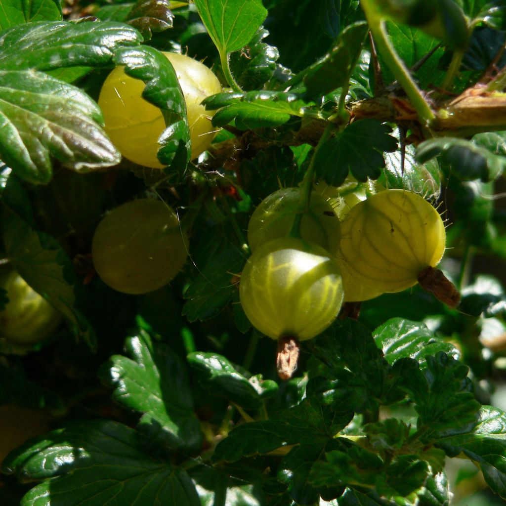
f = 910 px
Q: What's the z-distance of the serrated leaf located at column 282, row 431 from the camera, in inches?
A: 6.0 inches.
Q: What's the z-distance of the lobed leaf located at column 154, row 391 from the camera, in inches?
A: 6.9 inches.
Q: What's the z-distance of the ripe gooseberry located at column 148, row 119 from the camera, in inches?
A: 5.8 inches.
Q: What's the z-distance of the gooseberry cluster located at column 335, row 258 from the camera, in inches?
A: 5.7 inches.
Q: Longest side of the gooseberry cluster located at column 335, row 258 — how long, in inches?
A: 1.3 inches.
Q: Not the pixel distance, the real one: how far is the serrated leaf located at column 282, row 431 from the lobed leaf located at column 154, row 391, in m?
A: 0.034 metres.
